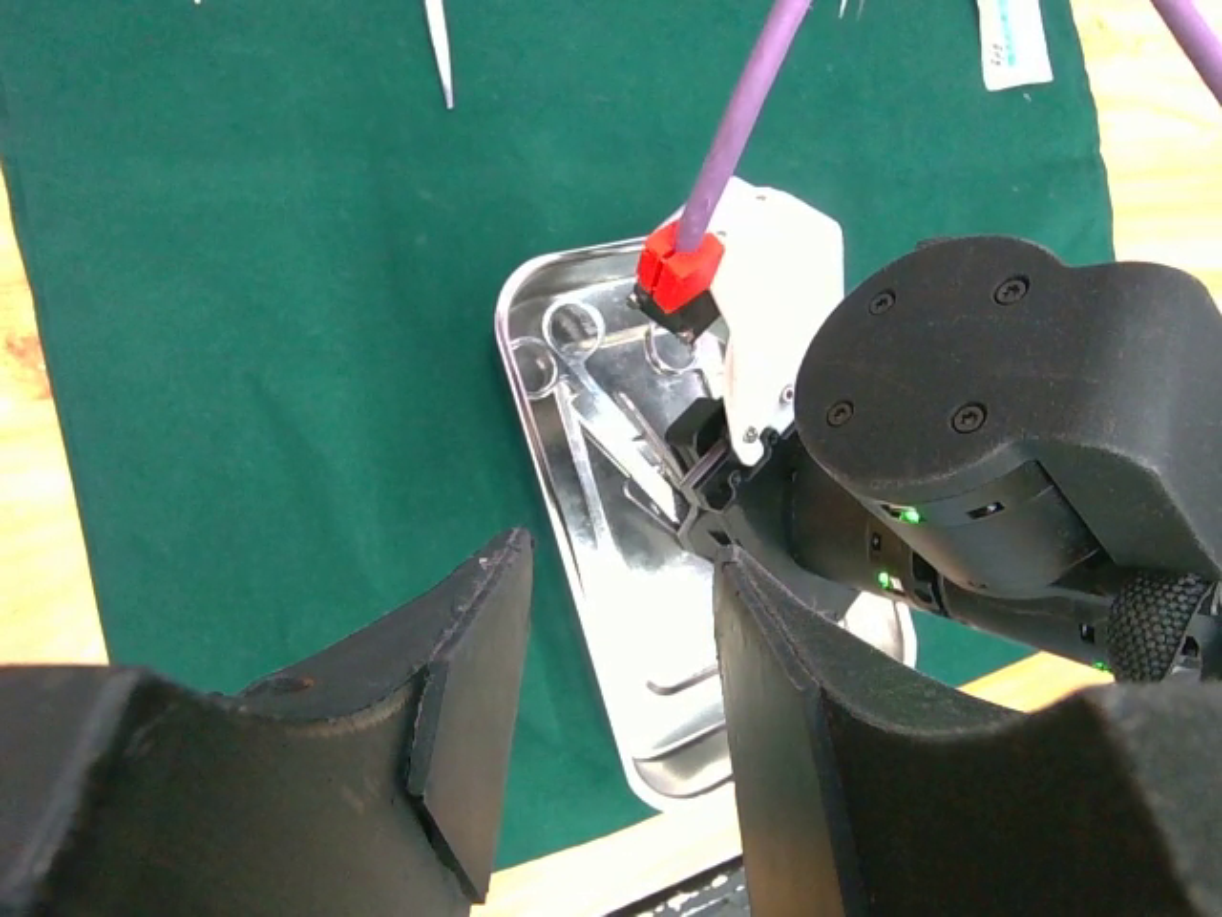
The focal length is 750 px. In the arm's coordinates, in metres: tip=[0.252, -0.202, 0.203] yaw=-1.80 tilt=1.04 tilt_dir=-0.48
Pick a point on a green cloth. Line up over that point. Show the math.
Green cloth: at (273, 243)
Going straight down, the gripper lands at: (455, 551)
Offset right in the image ≈ -0.081 m
Offset up in the image ≈ 0.122 m
Image right, in the arm's axes = (cos(yaw), sin(yaw)) = (cos(-1.80), sin(-1.80)) = (-0.227, -0.974)
Image up, in the arm's axes = (-sin(yaw), cos(yaw)) = (0.974, -0.227)
Move = offset right × image right + offset up × image up = -0.081 × (-0.227, -0.974) + 0.122 × (0.974, -0.227) = (0.137, 0.051) m
Target = tip + move = (0.252, -0.202) + (0.137, 0.051) = (0.389, -0.151) m
Distance to move = √(0.137² + 0.051²) = 0.146 m
Lined up already (within 0.02 m)? 0.146 ≥ 0.02, so no
